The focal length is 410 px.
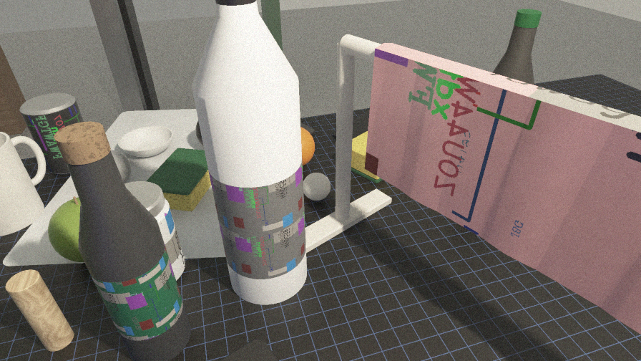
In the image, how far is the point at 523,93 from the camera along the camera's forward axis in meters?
0.282

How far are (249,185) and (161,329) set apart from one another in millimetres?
152

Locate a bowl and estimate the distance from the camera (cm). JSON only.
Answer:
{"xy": [146, 140], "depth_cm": 72.6}

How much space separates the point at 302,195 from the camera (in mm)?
401

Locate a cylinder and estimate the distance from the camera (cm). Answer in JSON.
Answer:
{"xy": [40, 309], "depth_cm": 36.7}

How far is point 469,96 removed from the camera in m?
0.313

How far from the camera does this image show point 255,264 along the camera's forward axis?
40.5 centimetres

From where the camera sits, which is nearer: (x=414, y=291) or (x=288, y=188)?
(x=288, y=188)

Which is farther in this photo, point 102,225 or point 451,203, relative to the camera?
point 451,203

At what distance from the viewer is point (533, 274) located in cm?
47.0

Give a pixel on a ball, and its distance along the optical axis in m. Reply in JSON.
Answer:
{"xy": [316, 186], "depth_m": 0.563}

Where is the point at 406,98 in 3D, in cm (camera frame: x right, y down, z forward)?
(7.6, -7.2, 36.2)

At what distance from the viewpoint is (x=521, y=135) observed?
291 millimetres

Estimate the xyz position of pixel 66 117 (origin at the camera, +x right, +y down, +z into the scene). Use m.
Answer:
(-0.378, -0.093, 0.610)

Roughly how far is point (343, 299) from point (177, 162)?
1.077 feet

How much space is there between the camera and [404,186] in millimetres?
401

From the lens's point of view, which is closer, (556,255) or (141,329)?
(556,255)

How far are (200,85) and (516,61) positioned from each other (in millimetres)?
442

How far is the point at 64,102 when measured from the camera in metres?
0.611

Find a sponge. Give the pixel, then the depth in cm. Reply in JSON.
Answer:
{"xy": [183, 178], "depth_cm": 57.6}

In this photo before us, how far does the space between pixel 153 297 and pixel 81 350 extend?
0.417ft
